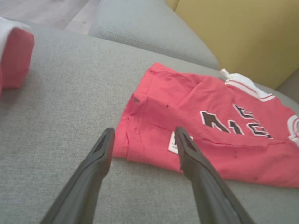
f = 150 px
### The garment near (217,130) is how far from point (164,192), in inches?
4.5 in.

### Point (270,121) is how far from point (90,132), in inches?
13.9 in.

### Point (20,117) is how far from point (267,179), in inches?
12.1 in.

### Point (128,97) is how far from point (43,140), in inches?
4.7 in.

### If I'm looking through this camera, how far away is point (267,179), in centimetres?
19.9 cm.

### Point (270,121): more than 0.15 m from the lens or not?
Yes.

